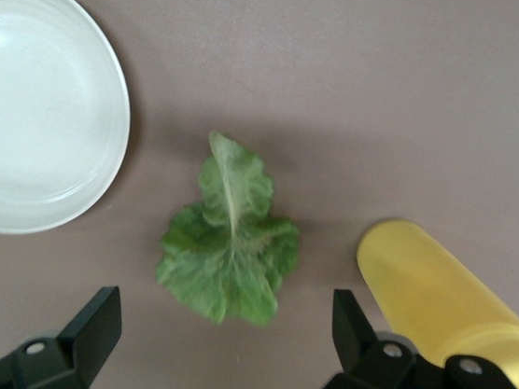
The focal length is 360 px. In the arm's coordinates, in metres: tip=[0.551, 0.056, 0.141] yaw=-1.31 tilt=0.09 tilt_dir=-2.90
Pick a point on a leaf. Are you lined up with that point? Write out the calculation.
Leaf: pixel (230, 235)
Spot straight below the gripper: (239, 208)
Gap right in the image ≈ -0.009 m
Gap up in the image ≈ -0.025 m
Image right, in the arm's axes = (cos(yaw), sin(yaw)) = (cos(-1.31), sin(-1.31)) = (0.258, -0.966)
Image up, in the arm's axes = (-sin(yaw), cos(yaw)) = (0.966, 0.258)
Move = gap right × image right + gap up × image up = -0.009 × (0.258, -0.966) + (-0.025) × (0.966, 0.258) = (-0.026, 0.002) m
Target = tip + move = (0.551, 0.056) + (-0.026, 0.002) = (0.525, 0.058) m
Length of the move = √((-0.026)² + 0.002²) = 0.026 m
Lined up (within 0.02 m)? 0.026 ≥ 0.02, so no
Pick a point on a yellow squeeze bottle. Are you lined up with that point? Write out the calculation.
Yellow squeeze bottle: pixel (439, 301)
Spot straight below the gripper: (239, 208)
Gap right in the image ≈ 0.117 m
Gap up in the image ≈ -0.027 m
Image right, in the arm's axes = (cos(yaw), sin(yaw)) = (cos(-1.31), sin(-1.31)) = (0.258, -0.966)
Image up, in the arm's axes = (-sin(yaw), cos(yaw)) = (0.966, 0.258)
Move = gap right × image right + gap up × image up = 0.117 × (0.258, -0.966) + (-0.027) × (0.966, 0.258) = (0.004, -0.120) m
Target = tip + move = (0.551, 0.056) + (0.004, -0.120) = (0.555, -0.064) m
Length of the move = √(0.004² + (-0.120)²) = 0.120 m
Lined up (within 0.02 m)? 0.120 ≥ 0.02, so no
